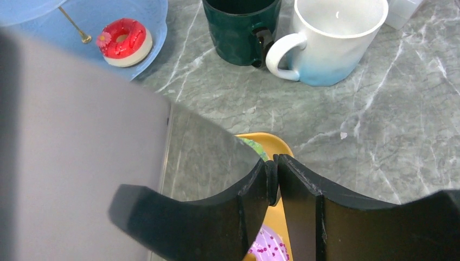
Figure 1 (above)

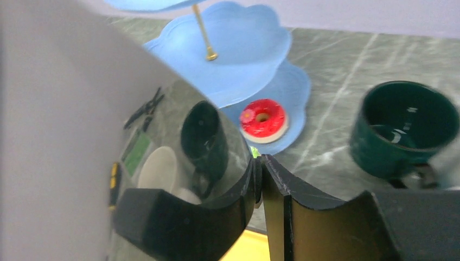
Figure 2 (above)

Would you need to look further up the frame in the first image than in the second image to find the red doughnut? yes
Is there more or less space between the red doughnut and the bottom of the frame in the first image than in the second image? more
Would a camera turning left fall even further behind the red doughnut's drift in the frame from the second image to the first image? no
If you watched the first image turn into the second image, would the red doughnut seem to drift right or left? right
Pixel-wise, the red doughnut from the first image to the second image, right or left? right
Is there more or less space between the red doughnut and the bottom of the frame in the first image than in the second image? more
